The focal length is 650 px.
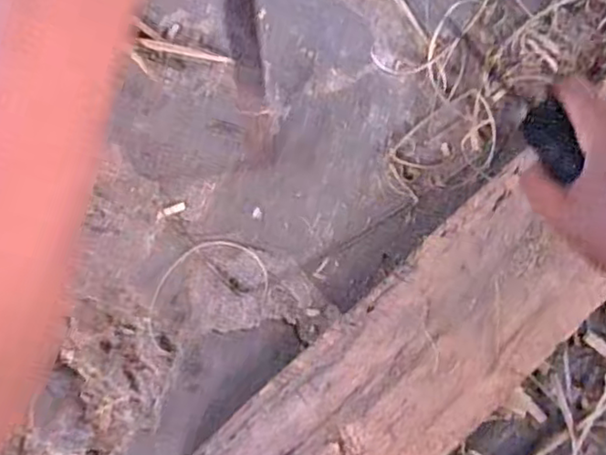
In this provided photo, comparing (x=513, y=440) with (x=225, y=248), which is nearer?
(x=513, y=440)

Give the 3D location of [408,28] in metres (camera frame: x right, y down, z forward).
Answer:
(0.090, -0.171, 0.544)

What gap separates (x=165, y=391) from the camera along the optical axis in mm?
536

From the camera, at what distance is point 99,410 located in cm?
55.2

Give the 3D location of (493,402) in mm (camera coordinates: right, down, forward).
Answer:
(133, 121, 451)

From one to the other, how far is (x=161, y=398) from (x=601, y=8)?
0.482 meters

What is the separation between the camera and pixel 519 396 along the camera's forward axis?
0.492m

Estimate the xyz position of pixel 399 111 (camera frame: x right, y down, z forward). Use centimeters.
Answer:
(8.1, -9.8, 53.8)

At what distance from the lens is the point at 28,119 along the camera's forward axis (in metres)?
0.204

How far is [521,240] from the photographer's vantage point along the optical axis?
460mm

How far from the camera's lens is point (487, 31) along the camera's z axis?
1.740 ft

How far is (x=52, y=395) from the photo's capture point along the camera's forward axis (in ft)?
1.815

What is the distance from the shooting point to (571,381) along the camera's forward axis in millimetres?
488

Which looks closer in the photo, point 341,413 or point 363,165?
point 341,413

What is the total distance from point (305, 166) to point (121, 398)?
0.233 m

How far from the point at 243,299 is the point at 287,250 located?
0.051 metres

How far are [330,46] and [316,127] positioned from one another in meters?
0.073

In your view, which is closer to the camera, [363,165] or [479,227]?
[479,227]

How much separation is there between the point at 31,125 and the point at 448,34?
16.20 inches

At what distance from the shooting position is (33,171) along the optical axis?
213 mm

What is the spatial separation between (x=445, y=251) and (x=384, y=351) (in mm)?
83
